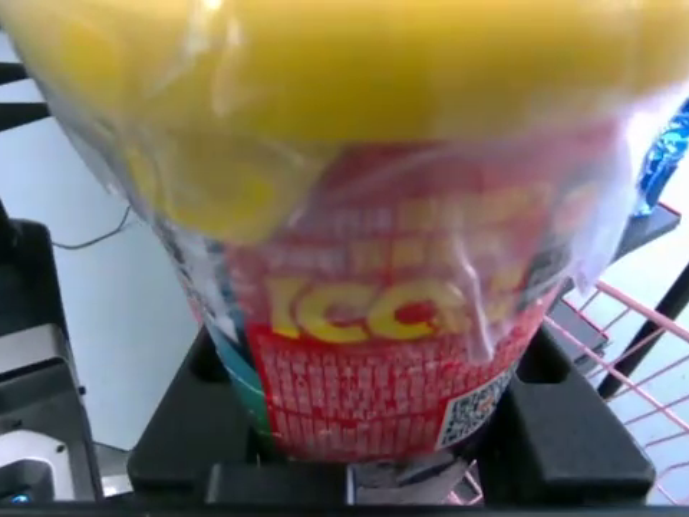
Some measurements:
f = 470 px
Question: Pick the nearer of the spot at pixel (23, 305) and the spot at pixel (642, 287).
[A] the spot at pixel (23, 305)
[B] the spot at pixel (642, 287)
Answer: A

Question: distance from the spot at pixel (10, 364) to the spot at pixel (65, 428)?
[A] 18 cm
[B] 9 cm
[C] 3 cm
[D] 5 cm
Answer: B

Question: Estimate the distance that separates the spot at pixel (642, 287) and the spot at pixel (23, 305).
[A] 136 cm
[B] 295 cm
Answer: A

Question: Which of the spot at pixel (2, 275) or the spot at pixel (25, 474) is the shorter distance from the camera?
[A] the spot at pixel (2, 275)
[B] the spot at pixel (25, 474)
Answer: B

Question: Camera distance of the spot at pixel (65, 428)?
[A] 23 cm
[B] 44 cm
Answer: B

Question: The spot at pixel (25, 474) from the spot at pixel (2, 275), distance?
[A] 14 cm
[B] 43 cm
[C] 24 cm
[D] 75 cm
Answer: C

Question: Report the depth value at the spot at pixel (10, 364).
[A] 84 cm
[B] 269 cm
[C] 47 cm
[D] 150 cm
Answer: C

